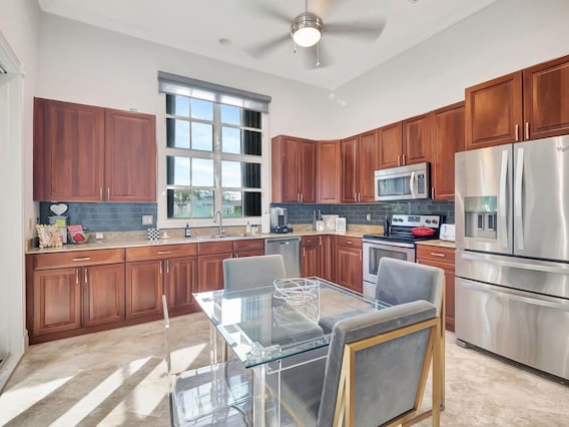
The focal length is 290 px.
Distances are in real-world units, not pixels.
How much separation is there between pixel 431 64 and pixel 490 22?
73cm

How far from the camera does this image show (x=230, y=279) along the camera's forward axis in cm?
228

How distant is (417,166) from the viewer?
143 inches

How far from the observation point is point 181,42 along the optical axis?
157 inches

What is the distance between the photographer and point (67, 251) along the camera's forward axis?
2.84m

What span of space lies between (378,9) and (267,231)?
3.23 m

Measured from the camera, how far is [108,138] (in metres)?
3.30

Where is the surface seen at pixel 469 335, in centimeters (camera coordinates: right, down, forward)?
(170, 112, 272)

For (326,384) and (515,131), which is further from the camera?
(515,131)

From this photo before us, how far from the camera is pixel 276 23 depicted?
3.54 m

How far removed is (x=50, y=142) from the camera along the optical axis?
3008 mm

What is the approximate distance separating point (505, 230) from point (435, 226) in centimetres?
133

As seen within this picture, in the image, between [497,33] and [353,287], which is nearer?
[497,33]

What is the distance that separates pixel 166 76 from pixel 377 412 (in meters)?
4.26

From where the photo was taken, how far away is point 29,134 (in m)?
2.83

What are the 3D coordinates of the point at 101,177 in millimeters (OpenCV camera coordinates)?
(-2036, -395, 3263)

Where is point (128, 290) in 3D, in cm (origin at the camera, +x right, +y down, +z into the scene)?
(-169, 83, 318)

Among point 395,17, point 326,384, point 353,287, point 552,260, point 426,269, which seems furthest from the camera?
point 353,287

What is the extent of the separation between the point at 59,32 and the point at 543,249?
5221 mm

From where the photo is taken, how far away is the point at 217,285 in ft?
12.0

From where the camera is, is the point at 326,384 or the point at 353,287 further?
the point at 353,287

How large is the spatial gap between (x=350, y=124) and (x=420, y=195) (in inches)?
83.9

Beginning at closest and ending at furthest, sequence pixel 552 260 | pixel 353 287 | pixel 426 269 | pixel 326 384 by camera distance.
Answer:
pixel 326 384
pixel 426 269
pixel 552 260
pixel 353 287
